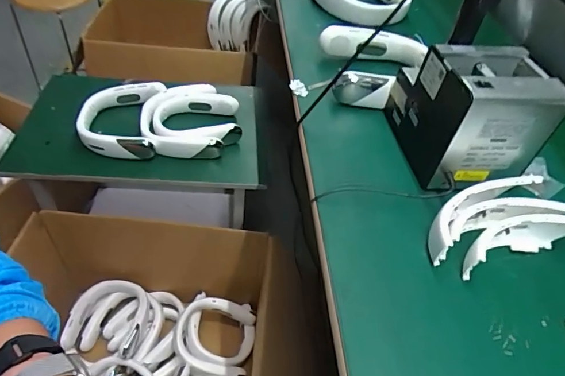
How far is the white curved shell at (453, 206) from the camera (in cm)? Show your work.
Endpoints: (432, 264), (541, 176)
True span ≈ 16.9 cm
Span in the image = √((541 − 432)² + (264 − 176)²) = 140 px
Focal length ≈ 410 px
Depth = focal length × true span ÷ span in the image = 410 × 16.9 ÷ 140 = 49.5 cm
